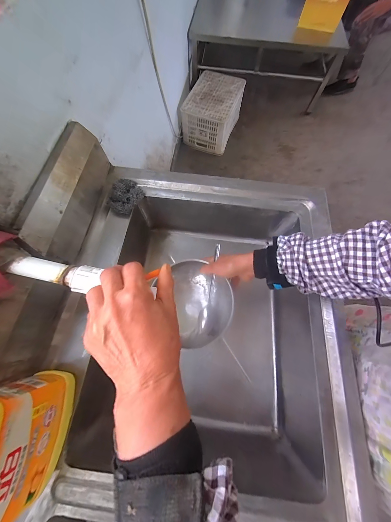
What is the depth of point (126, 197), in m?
0.474
